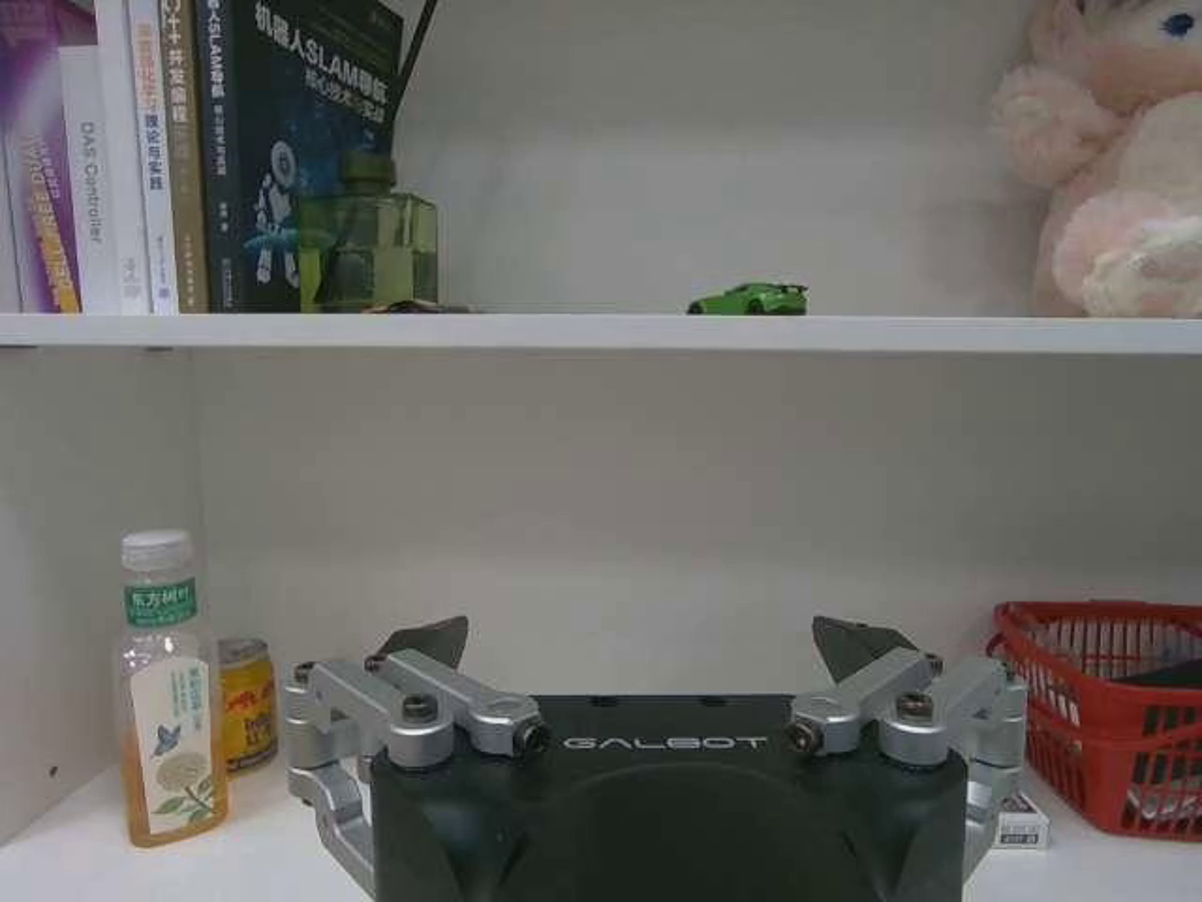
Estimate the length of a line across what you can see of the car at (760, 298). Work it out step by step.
True size ≈ 6.9 cm
Edges: (701, 298), (806, 298)
Apparent size = 806 - 701 = 105 px
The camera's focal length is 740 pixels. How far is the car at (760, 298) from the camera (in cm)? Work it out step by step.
Depth = focal length × true size / apparent size = 740 × 6.9 / 105 = 48.6 cm
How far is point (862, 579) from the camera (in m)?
0.659
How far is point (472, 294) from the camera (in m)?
0.649
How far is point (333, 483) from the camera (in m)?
0.683
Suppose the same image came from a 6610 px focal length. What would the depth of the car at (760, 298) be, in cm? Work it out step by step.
Depth = focal length × true size / apparent size = 6610 × 6.9 / 105 = 434.4 cm
